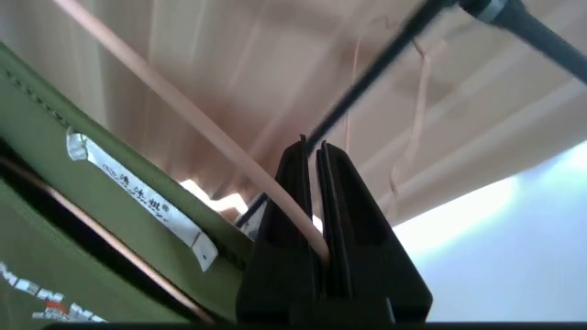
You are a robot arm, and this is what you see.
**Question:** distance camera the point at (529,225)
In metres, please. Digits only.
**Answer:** 0.862

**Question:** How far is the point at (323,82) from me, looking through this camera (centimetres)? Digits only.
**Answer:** 73.1

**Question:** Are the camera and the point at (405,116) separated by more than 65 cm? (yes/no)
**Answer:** yes

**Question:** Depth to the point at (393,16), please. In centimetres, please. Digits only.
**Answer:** 60.3

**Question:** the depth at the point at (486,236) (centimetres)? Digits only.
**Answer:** 95.3

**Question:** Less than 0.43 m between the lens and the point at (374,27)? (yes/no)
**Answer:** no

